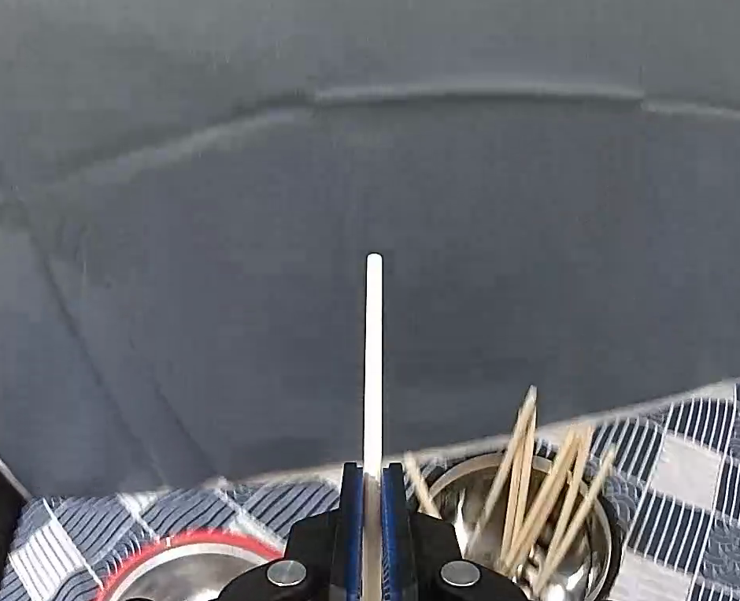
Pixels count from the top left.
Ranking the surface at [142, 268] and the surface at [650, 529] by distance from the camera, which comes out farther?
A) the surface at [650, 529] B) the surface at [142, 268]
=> A
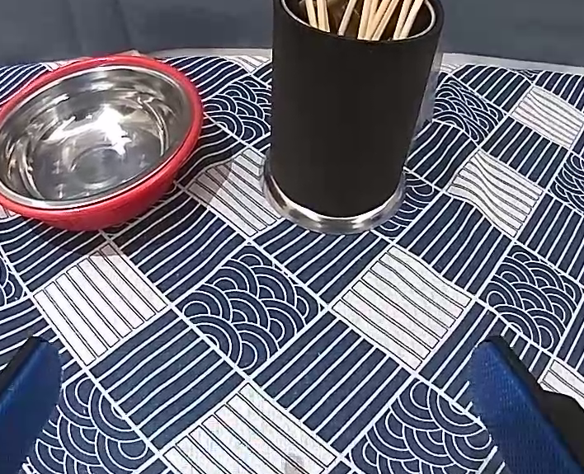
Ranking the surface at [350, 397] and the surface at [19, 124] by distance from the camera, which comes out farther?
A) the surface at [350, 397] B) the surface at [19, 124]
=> B
